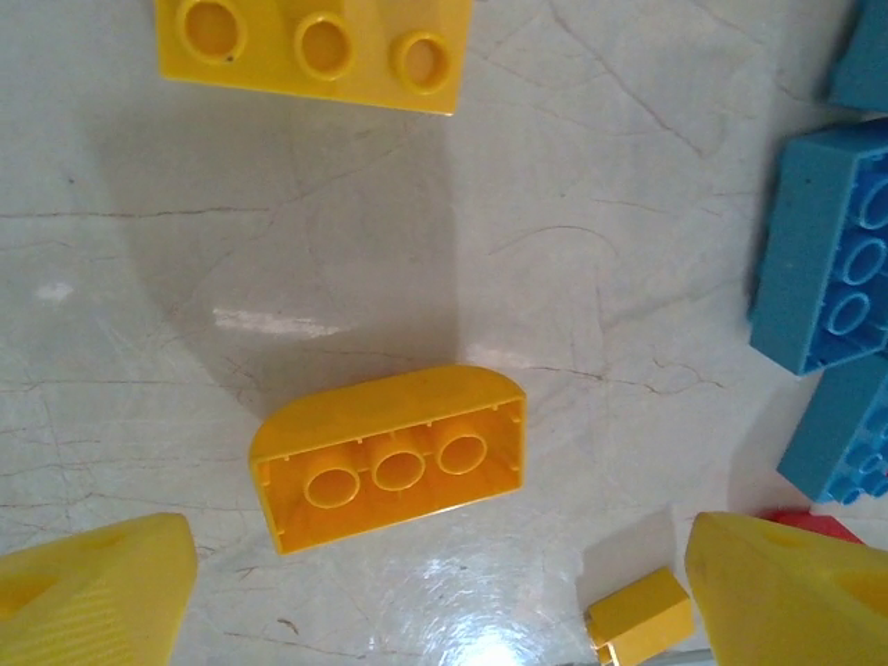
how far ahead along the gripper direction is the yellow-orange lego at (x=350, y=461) 33 millimetres
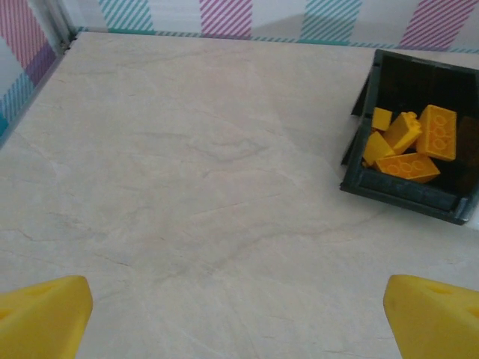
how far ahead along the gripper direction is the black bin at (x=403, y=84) 311 millimetres
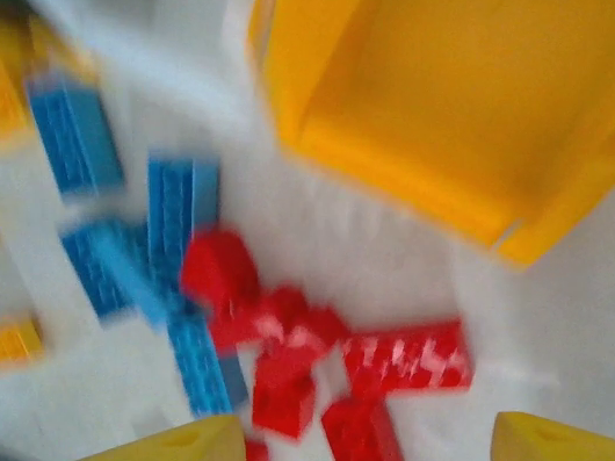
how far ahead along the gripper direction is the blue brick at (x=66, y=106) 199 millimetres
